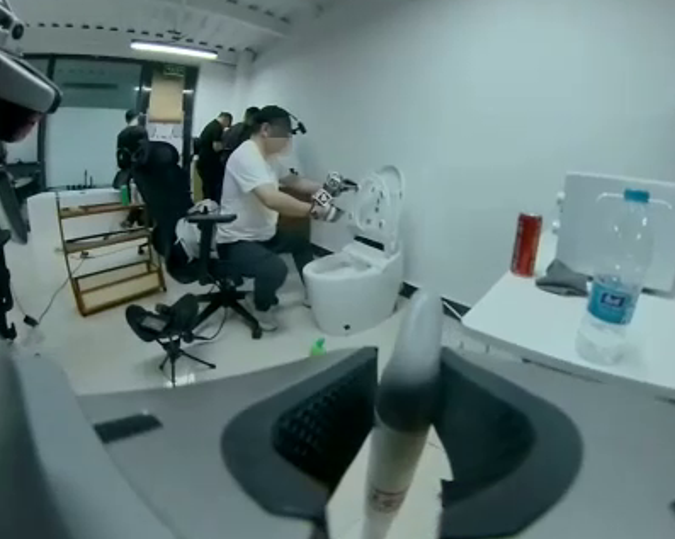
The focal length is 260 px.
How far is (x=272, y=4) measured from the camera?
2.093m

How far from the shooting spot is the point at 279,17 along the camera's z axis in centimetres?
238.6

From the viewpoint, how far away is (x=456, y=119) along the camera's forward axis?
4.165 feet

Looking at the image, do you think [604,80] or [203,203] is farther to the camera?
[203,203]

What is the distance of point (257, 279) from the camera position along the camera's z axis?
133.2cm

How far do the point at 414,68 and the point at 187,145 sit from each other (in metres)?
4.150

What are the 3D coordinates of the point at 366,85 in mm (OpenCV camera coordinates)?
(169, -1484, 1757)

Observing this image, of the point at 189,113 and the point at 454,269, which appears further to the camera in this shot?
the point at 189,113

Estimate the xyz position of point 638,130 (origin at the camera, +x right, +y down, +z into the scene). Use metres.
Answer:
(1.318, -0.568, 0.525)

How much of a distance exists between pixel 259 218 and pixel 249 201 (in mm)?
108

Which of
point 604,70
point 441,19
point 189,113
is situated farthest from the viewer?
point 189,113

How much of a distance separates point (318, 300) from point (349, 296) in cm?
17.7

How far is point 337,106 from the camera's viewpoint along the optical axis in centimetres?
207.2

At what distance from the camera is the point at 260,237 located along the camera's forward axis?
145.5 centimetres

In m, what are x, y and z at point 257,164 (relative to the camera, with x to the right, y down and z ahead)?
(-0.431, -0.523, 1.270)

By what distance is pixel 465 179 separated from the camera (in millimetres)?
1342

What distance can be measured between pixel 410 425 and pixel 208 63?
528.5 cm

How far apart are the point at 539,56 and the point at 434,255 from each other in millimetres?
1407

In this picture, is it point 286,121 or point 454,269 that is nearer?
point 286,121

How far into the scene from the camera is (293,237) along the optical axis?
168.9cm

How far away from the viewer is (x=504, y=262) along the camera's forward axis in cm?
128.7

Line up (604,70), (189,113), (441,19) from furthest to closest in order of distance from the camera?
(189,113) → (441,19) → (604,70)

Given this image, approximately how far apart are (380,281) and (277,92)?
290.2 centimetres
